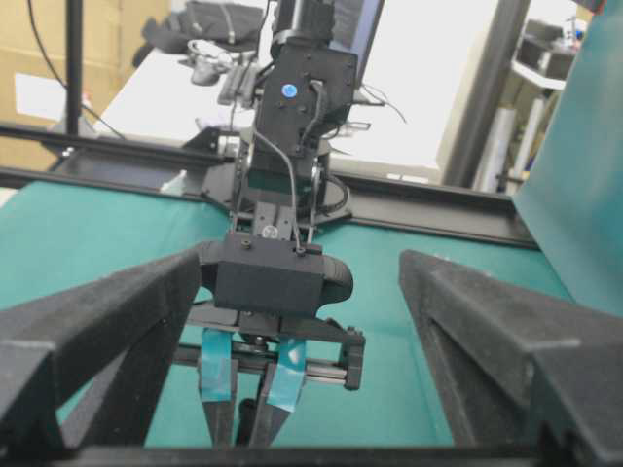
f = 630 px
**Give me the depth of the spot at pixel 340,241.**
Approximately 80.2 cm

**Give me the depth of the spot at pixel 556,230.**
Approximately 84.6 cm

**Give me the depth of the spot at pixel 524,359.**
Approximately 9.0 cm

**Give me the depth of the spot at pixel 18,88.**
Approximately 241.8 cm

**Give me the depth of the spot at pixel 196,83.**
Approximately 163.5 cm

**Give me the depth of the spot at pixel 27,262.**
Approximately 64.3 cm

